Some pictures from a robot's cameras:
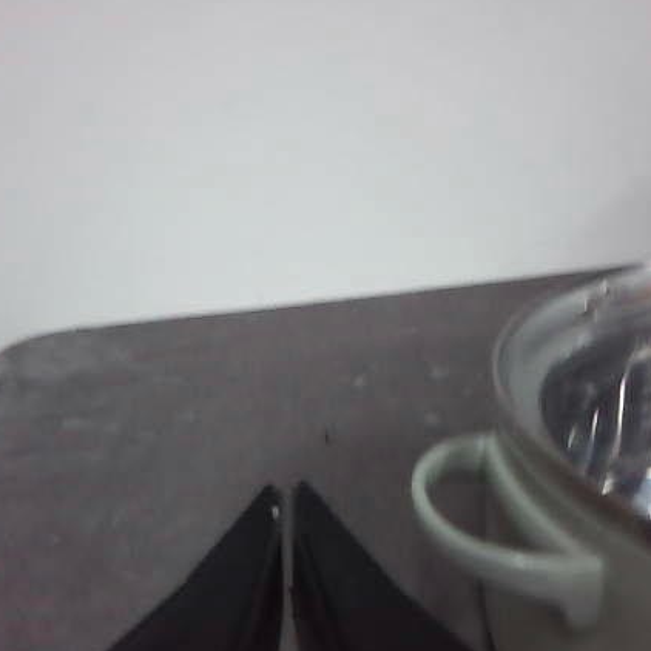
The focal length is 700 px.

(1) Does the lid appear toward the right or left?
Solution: right
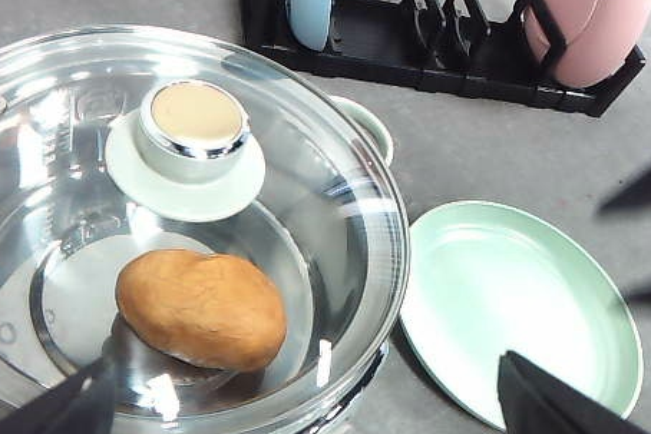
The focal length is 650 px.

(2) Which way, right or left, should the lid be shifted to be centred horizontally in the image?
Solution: right
